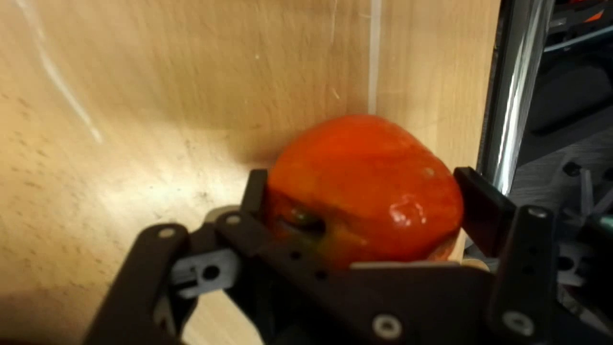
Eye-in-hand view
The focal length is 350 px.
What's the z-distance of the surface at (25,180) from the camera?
about 13.7 centimetres

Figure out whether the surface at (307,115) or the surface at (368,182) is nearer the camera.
the surface at (368,182)

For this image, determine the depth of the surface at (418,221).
about 11.8 centimetres

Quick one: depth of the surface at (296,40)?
about 15.1 centimetres

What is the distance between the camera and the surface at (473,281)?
about 8.8 centimetres

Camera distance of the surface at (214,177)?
about 16.5 centimetres

